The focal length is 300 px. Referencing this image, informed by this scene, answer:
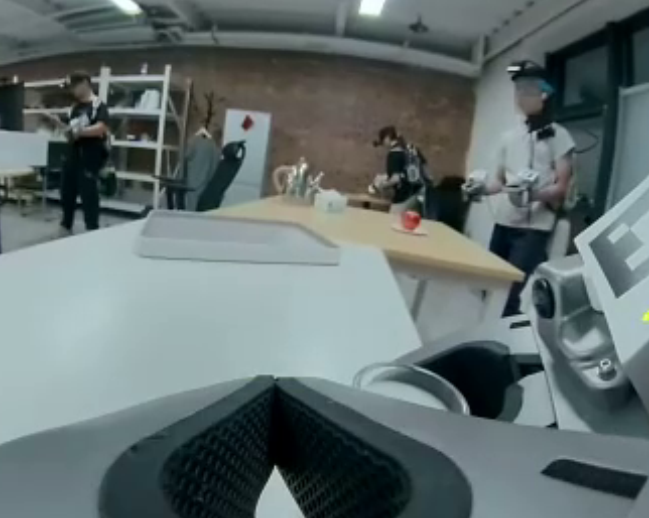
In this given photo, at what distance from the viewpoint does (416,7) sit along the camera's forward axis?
2.641m

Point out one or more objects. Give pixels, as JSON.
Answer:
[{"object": "grey tray-like dish", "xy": [232, 238]}]

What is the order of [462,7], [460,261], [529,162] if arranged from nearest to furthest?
1. [460,261]
2. [529,162]
3. [462,7]

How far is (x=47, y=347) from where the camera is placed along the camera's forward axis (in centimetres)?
19.3

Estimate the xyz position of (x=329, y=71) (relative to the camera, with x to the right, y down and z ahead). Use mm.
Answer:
(129, -2391, 3513)

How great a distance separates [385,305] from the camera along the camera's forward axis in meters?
0.450

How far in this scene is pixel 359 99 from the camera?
3631 mm

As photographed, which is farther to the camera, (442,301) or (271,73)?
(271,73)

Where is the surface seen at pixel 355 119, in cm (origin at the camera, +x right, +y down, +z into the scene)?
(43.9, -177.1, 370.5)

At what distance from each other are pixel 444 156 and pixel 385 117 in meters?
0.924

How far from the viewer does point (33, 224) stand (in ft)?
7.875

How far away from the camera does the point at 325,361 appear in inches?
11.40

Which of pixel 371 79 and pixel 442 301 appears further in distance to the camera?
pixel 371 79

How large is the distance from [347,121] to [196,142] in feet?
6.293

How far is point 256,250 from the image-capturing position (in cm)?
50.0

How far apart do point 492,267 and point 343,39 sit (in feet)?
11.023

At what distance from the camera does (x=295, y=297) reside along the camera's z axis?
0.416m

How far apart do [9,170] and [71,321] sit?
2.094 metres
